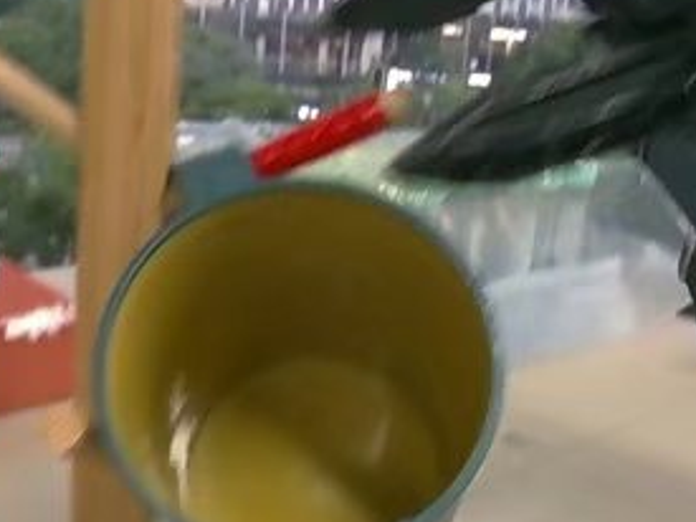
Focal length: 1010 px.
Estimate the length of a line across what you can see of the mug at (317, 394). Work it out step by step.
Actual size ≈ 8.0 cm
Edge pixels: (150, 241), (452, 518)
Size in pixels = √((452 - 150)² + (518 - 241)²) = 410 px
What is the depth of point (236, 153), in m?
0.233
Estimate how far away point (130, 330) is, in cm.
21.1
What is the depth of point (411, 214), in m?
0.204
